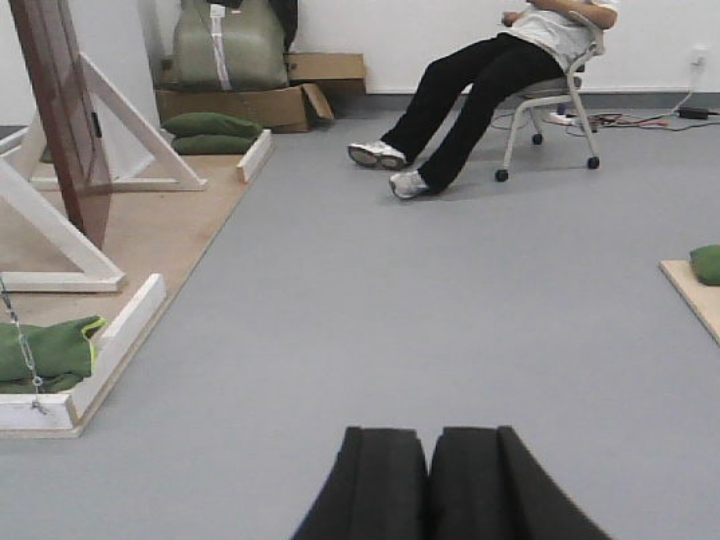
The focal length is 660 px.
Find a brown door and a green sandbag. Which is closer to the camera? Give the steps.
Brown door: at (59, 115), depth ≈ 198.9 cm
Green sandbag: at (48, 351), depth ≈ 148.6 cm
Comparison: 148.6 < 198.9
Closer to the camera: green sandbag
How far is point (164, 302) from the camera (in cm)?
200.9
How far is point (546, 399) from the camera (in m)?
1.603
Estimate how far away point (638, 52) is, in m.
4.144
